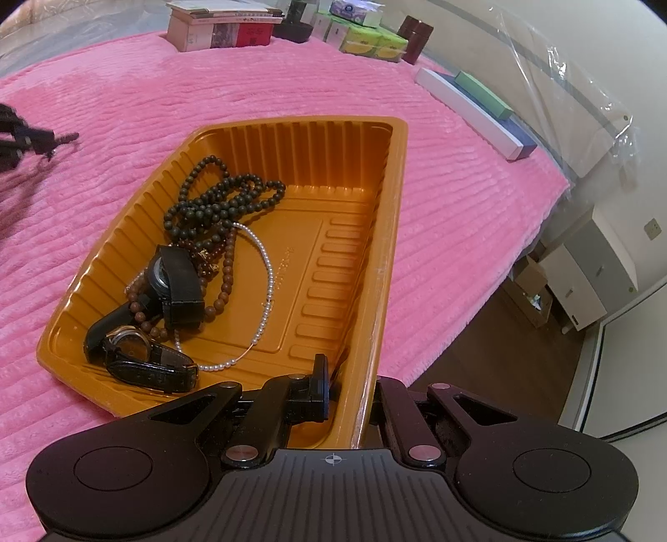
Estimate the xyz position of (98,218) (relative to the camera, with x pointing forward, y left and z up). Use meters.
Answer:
(0.224, 0.218, 0.065)

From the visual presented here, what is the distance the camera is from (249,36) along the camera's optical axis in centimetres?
51.6

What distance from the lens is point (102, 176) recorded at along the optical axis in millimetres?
247

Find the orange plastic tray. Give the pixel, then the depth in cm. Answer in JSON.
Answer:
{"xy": [392, 217], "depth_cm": 15.7}

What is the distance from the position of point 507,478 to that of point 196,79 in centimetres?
57.4

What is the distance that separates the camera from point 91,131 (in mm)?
271

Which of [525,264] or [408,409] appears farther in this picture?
[525,264]

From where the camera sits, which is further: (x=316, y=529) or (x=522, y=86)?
(x=522, y=86)

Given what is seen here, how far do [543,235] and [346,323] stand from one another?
1614 mm

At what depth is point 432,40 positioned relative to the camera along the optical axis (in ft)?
4.029

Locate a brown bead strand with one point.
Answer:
[225,287]

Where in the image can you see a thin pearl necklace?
(270,279)

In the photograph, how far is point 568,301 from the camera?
1.147 m

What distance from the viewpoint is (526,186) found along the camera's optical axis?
594 mm

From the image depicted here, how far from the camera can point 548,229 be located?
1.307m

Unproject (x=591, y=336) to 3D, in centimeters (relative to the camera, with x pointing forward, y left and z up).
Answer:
(122.5, -137.5, -25.6)

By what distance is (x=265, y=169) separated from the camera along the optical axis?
282mm

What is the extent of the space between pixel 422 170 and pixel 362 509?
0.463 meters

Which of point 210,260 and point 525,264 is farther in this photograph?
point 525,264

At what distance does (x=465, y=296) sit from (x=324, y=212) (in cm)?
18.4
